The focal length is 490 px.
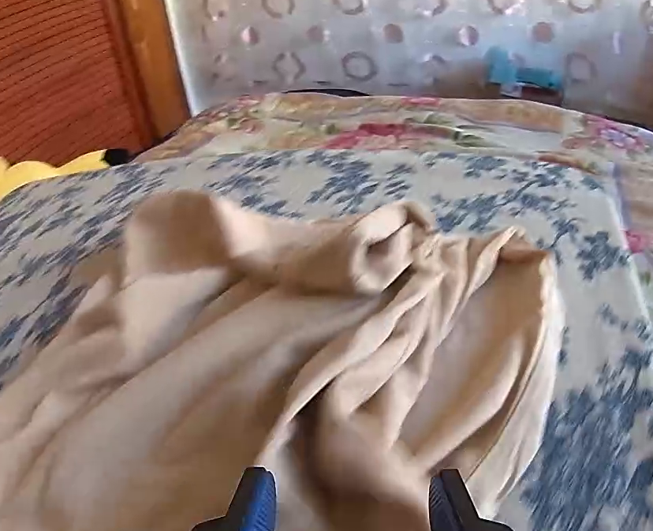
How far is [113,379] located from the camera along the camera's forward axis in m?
0.211

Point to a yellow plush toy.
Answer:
[1, 192]

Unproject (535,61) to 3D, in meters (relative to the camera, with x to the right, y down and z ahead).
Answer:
(0.829, -0.883, 1.769)

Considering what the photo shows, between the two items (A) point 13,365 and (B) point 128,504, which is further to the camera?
(A) point 13,365

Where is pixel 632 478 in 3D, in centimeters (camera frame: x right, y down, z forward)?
(11.5, 7.4, 14.3)

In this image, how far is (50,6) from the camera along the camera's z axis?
995 millimetres

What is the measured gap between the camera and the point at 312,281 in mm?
230

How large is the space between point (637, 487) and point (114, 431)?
20.9cm

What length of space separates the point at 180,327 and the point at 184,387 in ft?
0.161

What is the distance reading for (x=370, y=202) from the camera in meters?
0.386

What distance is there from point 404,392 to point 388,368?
11 millimetres

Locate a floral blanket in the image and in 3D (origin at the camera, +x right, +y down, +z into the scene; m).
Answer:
[434, 129], at (0.252, -0.332, 1.123)

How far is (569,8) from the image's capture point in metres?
1.595

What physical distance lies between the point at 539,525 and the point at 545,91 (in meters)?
1.911

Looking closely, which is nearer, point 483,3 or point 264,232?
point 264,232

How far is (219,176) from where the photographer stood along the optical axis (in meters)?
0.466

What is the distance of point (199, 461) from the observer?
6.59 inches

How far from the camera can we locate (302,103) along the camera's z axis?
139.8cm

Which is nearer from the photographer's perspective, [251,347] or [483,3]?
[251,347]
